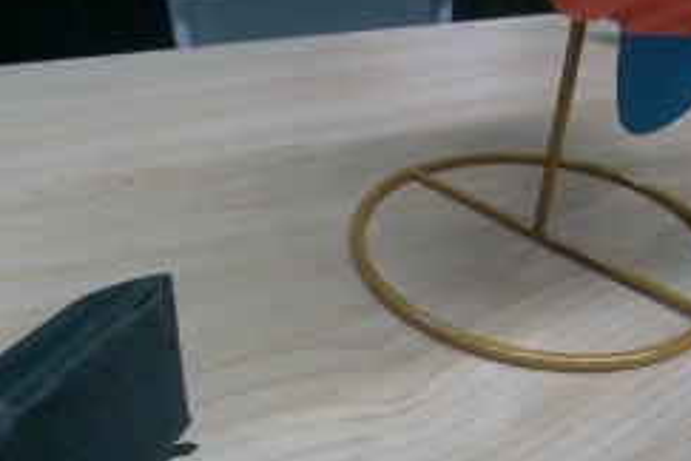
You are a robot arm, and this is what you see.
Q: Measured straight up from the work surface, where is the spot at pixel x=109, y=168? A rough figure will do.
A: The spot at pixel x=109, y=168 is 0 mm above the work surface.
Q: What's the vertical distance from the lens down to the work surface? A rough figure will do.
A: The camera is 143 mm above the work surface.
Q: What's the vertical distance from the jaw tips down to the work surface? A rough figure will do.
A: The fingertips are 70 mm off the work surface.
